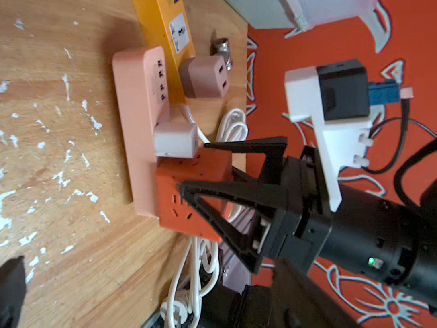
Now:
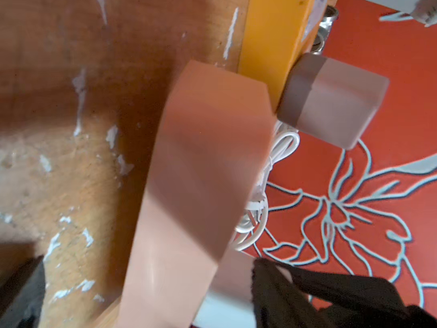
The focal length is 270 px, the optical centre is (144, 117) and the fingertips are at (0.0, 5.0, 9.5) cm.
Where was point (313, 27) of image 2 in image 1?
[185, 45]
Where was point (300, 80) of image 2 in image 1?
[184, 71]
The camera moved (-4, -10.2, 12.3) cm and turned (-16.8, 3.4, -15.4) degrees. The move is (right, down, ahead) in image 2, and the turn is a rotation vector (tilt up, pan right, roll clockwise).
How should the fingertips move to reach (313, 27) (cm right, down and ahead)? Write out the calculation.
Same point in image 1: (185, 45)
Lens distortion: small
With the camera's turn undone = (185, 45) rotated by (16.8, -3.4, 15.4) degrees = (204, -34)
Parallax in x = 204 - 313 = -109 px
Pixels from centre = 204 - 144 = 60 px
Depth = (focal length * move right - pixels from centre * move ahead) / parallax = (270 * (-4) - 60 * 12.3) / (-109) = (-1080 - 738) / (-109) = -1818 / (-109) = 16.7 cm
Right of the camera: about 10.5 cm
Down from the camera: about -5.2 cm
From the fingertips = (right, down, depth) - fingertips = (10.5, -5.2, 16.7) - (0.0, 5.0, 9.5) = (10.5, -10.2, 7.2) cm
Between the fingers? no
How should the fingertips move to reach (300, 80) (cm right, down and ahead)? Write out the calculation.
Same point in image 1: (184, 71)
Lens distortion: small
With the camera's turn undone = (184, 71) rotated by (16.8, -3.4, 15.4) degrees = (194, -4)
Parallax in x = 194 - 300 = -106 px
Pixels from centre = 194 - 144 = 50 px
Depth = (focal length * move right - pixels from centre * move ahead) / parallax = (270 * (-4) - 50 * 12.3) / (-106) = (-1080 - 615) / (-106) = -1695 / (-106) = 16.0 cm
Right of the camera = (x - centre x) * depth / focal length = (300 - 144) * 16.0 / 270 = 9.2 cm
Down from the camera = (y - centre y) * depth / focal length = (80 - 117) * 16.0 / 270 = -2.2 cm
From the fingertips = (right, down, depth) - fingertips = (9.2, -2.2, 16.0) - (0.0, 5.0, 9.5) = (9.2, -7.2, 6.5) cm
Between the fingers? no
